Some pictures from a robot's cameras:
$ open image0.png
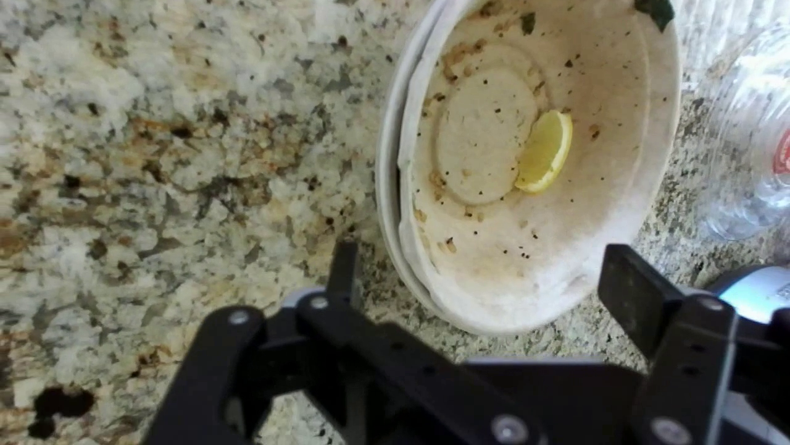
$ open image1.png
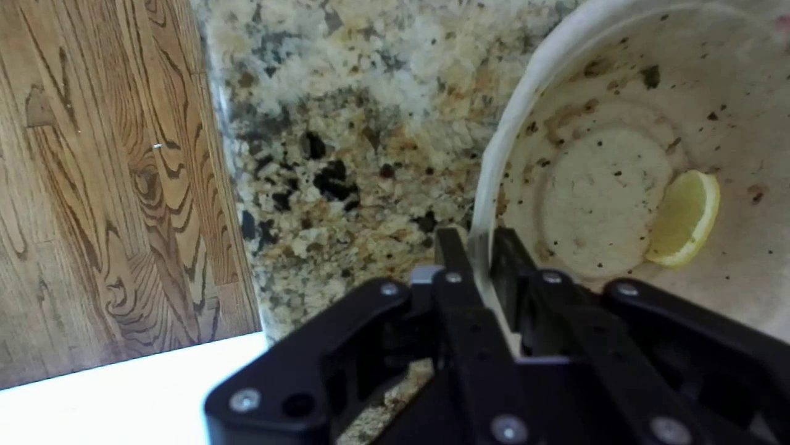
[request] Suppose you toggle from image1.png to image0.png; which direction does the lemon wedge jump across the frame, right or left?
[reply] Left.
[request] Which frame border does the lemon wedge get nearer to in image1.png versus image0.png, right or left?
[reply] Right.
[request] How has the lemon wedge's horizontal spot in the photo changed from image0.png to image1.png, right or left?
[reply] Right.
